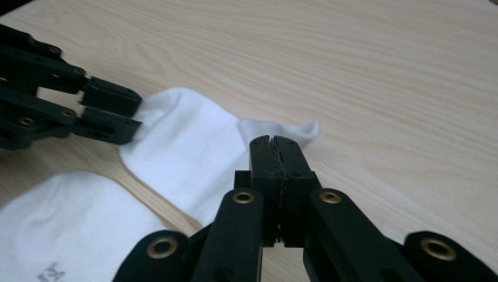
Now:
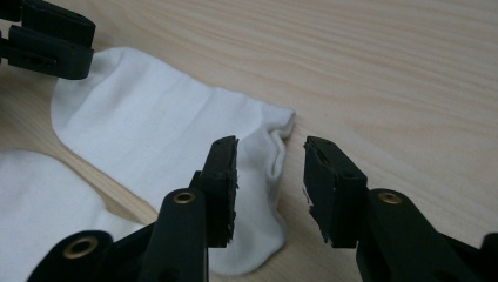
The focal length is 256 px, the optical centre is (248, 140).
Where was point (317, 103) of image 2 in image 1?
[338, 146]
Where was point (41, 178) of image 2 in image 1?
[103, 196]
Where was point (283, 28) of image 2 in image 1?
[307, 80]
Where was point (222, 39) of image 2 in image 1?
[256, 85]
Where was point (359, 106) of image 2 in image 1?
[373, 150]
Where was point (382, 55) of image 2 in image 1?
[390, 109]
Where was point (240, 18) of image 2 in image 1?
[270, 68]
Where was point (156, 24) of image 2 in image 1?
[198, 68]
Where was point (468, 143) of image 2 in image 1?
[463, 187]
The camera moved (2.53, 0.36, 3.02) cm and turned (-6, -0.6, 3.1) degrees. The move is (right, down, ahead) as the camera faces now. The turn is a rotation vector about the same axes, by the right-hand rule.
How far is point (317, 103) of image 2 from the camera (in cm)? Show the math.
In image 1: (338, 146)
Lens distortion: small
With the camera's turn undone = (338, 146) rotated by (6, 0.6, -3.1) degrees = (341, 114)
Shift in x = 341 − 317 = 24 px
Pixels from centre = 341 − 248 = 93 px
Depth = (focal length × move right − pixels from centre × move ahead) / shift = (256 × 2.53 − 93 × 3.02) / 24 = (647.68 − 280.86) / 24 = 366.82 / 24 = 15.3 cm
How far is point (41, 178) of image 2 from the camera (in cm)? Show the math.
In image 1: (103, 196)
Lens distortion: small
With the camera's turn undone = (103, 196) rotated by (6, 0.6, -3.1) degrees = (112, 176)
Shift in x = 112 − 41 = 71 px
Pixels from centre = 112 − 248 = -136 px
Depth = (focal length × move right − pixels from centre × move ahead) / shift = (256 × 2.53 − (-136) × 3.02) / 71 = (647.68 − (-410.72)) / 71 = 1058.4 / 71 = 14.9 cm
